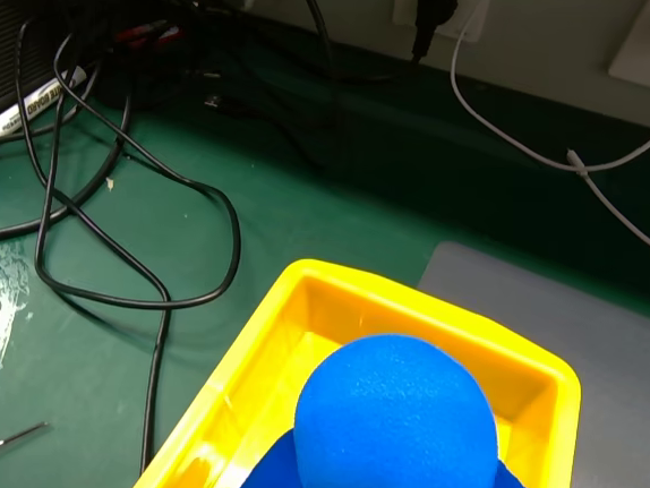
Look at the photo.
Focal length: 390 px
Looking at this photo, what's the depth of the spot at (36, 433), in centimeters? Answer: 20.9
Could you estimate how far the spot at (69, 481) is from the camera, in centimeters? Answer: 19.3
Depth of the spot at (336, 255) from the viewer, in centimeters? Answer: 27.3
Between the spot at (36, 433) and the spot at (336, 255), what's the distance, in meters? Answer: 0.197
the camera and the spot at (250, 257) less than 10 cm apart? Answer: Nope
